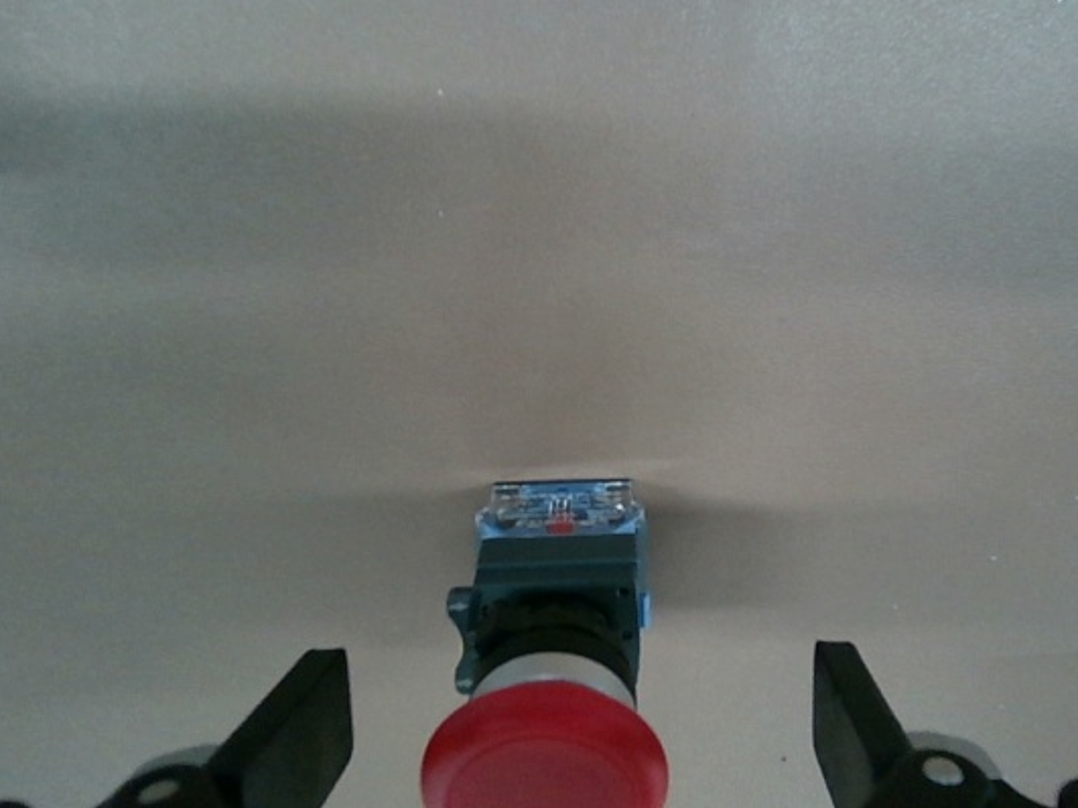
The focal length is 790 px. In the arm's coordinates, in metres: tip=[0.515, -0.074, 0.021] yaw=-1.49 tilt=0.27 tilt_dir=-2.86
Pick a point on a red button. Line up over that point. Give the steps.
Red button: pixel (547, 764)
Going straight down, the gripper lands at: (586, 571)
Gap right in the image: about -0.005 m
Gap up in the image: about 0.018 m (as if seen from straight overhead; perspective puts the point's pixel below the landing spot)
Image right, in the arm's axes = (cos(yaw), sin(yaw)) = (cos(-1.49), sin(-1.49)) = (0.081, -0.997)
Image up, in the arm's axes = (-sin(yaw), cos(yaw)) = (0.997, 0.081)
Move = gap right * image right + gap up * image up = -0.005 * (0.081, -0.997) + 0.018 * (0.997, 0.081) = (0.018, 0.006) m
New position = tip + move = (0.515, -0.074) + (0.018, 0.006) = (0.533, -0.068) m
Distance to move = sqrt(0.018^2 + 0.006^2) = 0.019 m
Lined up already (within 0.02 m)? 0.019 < 0.02, so yes
